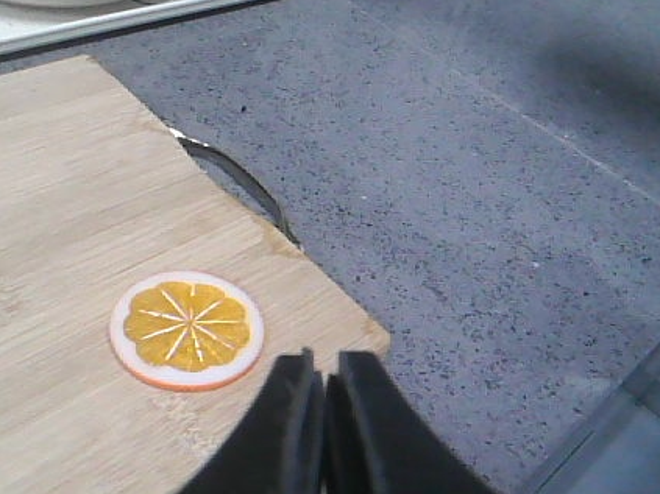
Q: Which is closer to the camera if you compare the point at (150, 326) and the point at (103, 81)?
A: The point at (150, 326).
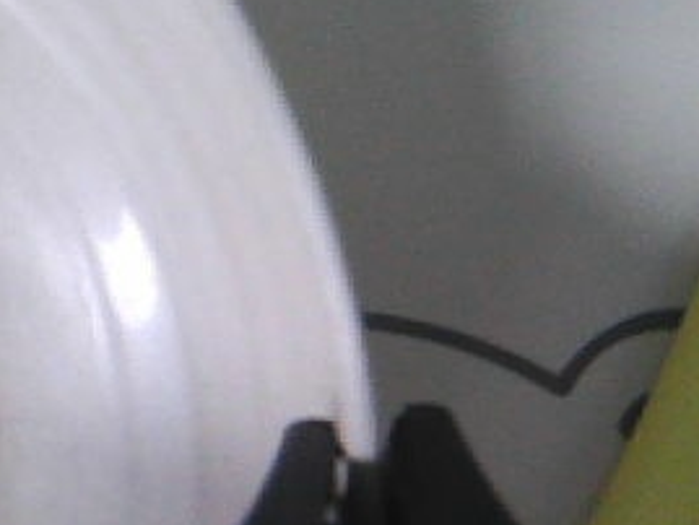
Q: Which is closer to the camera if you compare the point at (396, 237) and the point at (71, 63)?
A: The point at (71, 63).
